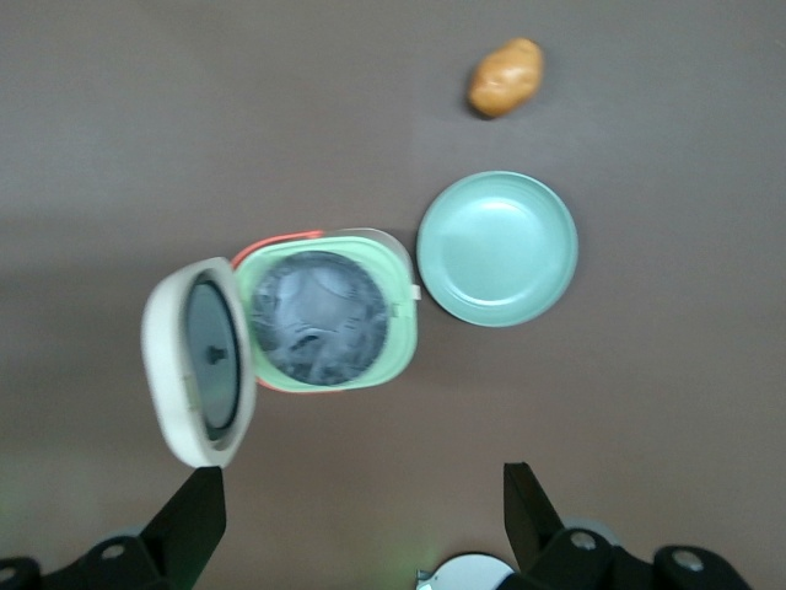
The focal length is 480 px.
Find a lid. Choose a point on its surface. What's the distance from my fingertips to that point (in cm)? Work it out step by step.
Where the fingertips would meet: at (368, 458), depth: about 15.5 cm
Lid: at (194, 332), depth: about 39.2 cm
Forward = object depth - fingertip depth = 39.2 - 15.5 = 23.7 cm
Right of the fingertips: about -16.0 cm
Down from the fingertips: about -2.3 cm
Distance = sqrt(forward^2 + right^2 + down^2) = sqrt(23.7^2 + (-16.0)^2 + (-2.3)^2) = 28.7 cm
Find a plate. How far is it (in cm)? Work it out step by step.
Pixel: (498, 242)
Opposite edges: (418, 248), (577, 248)
Size in the image = 577 - 418 = 159 px
True size: about 20.3 cm
Distance from the camera = focal length * true size / size in the image = 480 * 20.3 / 159 = 61.3 cm
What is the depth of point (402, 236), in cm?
63.2
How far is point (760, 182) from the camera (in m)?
0.58
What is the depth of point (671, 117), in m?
0.57
